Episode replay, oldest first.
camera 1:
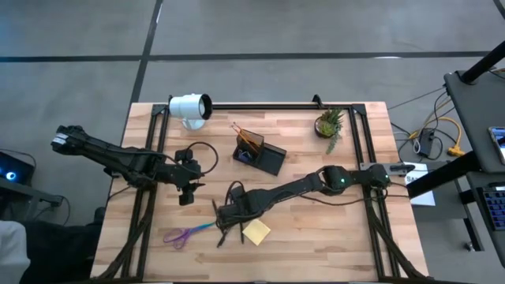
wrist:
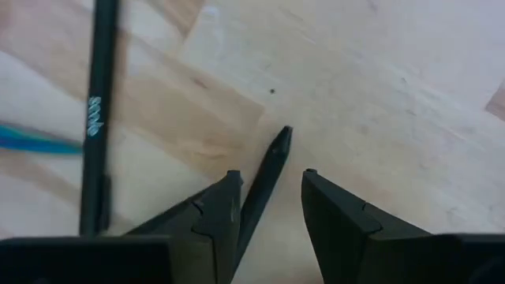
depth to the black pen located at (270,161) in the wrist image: 118 millimetres.
